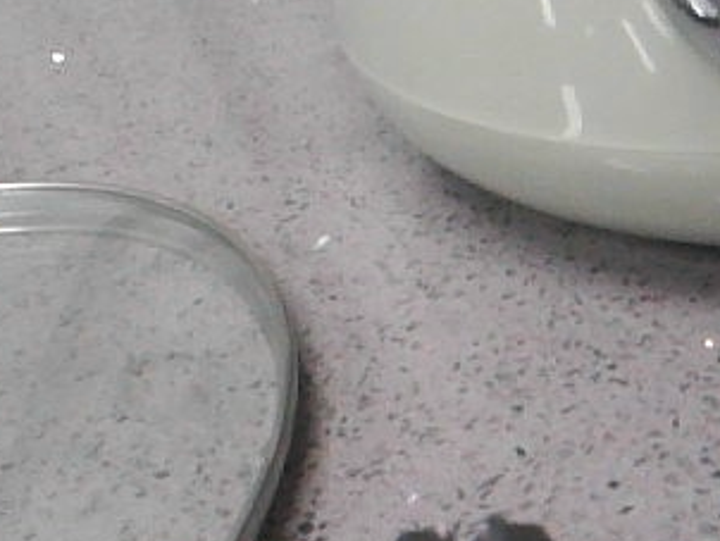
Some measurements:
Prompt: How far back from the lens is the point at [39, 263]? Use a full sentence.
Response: Relative to the camera, the point at [39, 263] sits at a depth of 0.311 m.

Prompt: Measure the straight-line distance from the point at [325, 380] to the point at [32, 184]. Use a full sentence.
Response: Measured in 3D, the distance from the point at [325, 380] to the point at [32, 184] is 0.155 m.

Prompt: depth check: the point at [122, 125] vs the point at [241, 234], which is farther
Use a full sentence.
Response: Comparing the point at [122, 125] with the point at [241, 234], the object at greater depth is the point at [122, 125].

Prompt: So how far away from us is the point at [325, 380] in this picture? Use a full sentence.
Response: Looking through the camera, the point at [325, 380] is about 0.235 m away.

